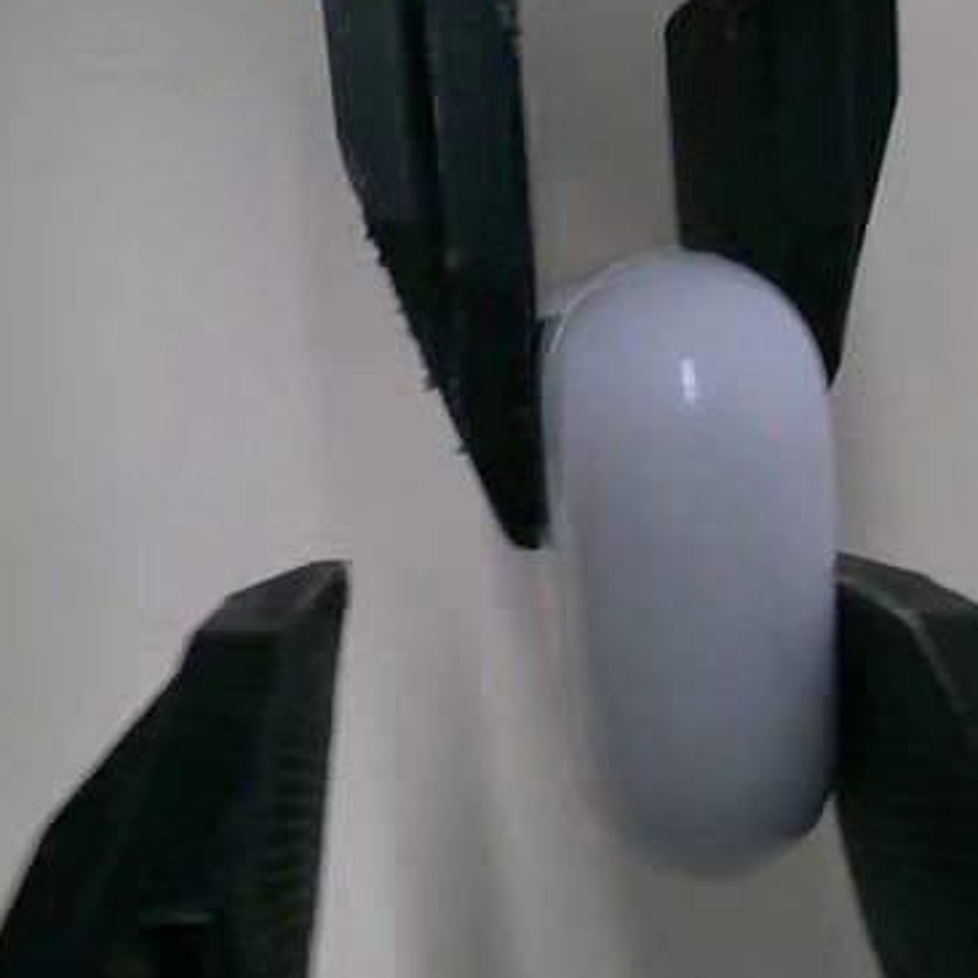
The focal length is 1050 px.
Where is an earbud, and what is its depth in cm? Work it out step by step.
Position in the image: (680, 367)
Endpoints: (676, 251), (715, 870)
Apparent size = √((715 - 676)² + (870 - 251)²) = 620 px
Physical size ≈ 5.0 cm
Distance = focal length · physical size / apparent size = 1050 · 5.0 / 620 = 8.5 cm
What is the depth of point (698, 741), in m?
0.078
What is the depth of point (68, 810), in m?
0.067
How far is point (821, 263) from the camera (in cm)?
9.0
